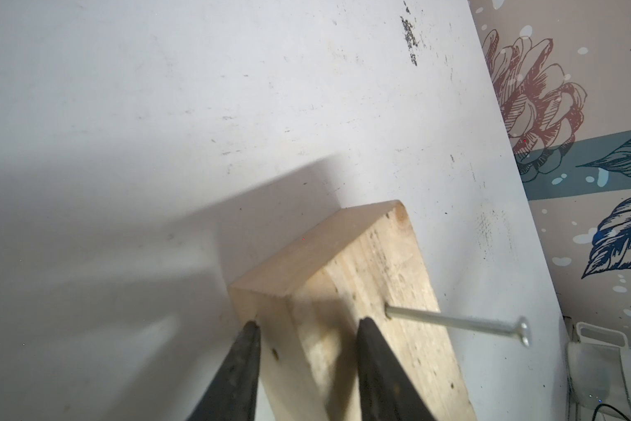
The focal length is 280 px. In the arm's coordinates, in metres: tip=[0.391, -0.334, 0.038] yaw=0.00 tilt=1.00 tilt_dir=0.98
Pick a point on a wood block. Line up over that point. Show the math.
Wood block: pixel (362, 274)
Where the gripper would land: (306, 331)
Error right in the image ≈ 0.017 m
Error up in the image ≈ 0.017 m
Image right, in the arm's axes = (cos(yaw), sin(yaw)) = (cos(0.00), sin(0.00)) = (1.000, 0.000)
Image up, in the arm's axes = (-sin(yaw), cos(yaw)) = (0.000, 1.000)
Move = error right × image right + error up × image up = 0.017 × (1.000, 0.000) + 0.017 × (0.000, 1.000) = (0.017, 0.017) m
Target = tip + move = (0.391, -0.334) + (0.017, 0.017) = (0.408, -0.317) m
Length of the move = √(0.017² + 0.017²) = 0.024 m
Already lined up (within 0.02 m)? 0.024 ≥ 0.02, so no
